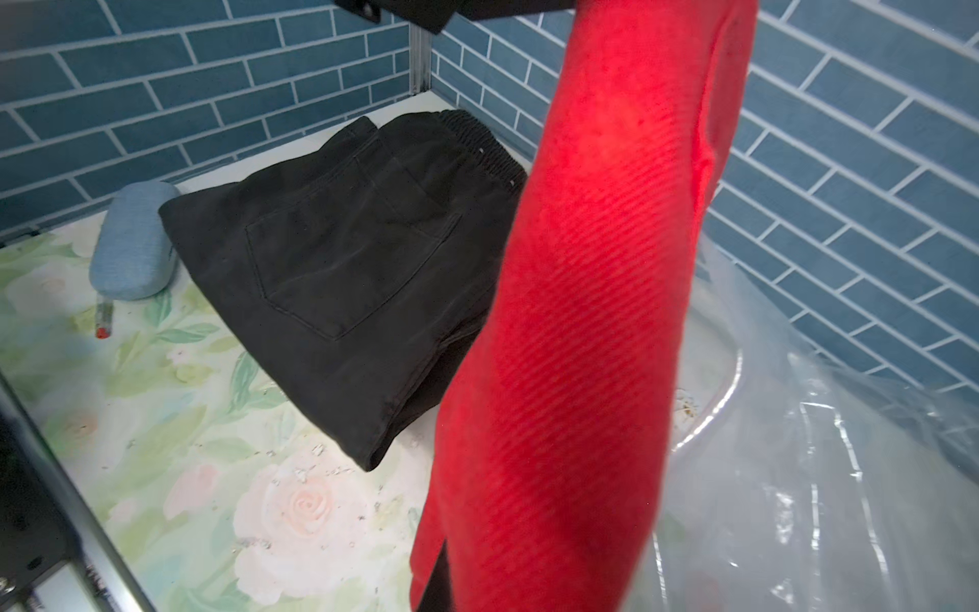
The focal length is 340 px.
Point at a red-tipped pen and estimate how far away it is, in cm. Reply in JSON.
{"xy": [103, 317], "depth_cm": 36.1}
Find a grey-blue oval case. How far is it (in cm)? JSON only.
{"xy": [136, 240], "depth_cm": 37.7}
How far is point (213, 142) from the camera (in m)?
0.530
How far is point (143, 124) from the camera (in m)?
0.456
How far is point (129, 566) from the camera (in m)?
0.275
